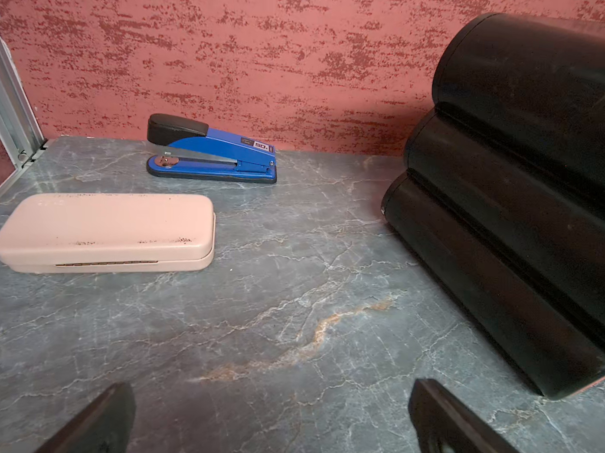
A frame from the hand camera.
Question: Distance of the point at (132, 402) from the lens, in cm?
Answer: 9.1 cm.

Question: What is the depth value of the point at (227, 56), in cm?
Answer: 36.7 cm.

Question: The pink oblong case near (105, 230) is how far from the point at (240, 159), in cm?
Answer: 16.4 cm.

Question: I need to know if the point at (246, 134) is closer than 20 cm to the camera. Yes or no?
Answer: No.

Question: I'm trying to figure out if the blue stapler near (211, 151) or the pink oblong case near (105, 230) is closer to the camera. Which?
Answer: The pink oblong case.

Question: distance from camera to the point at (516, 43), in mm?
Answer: 208 mm.

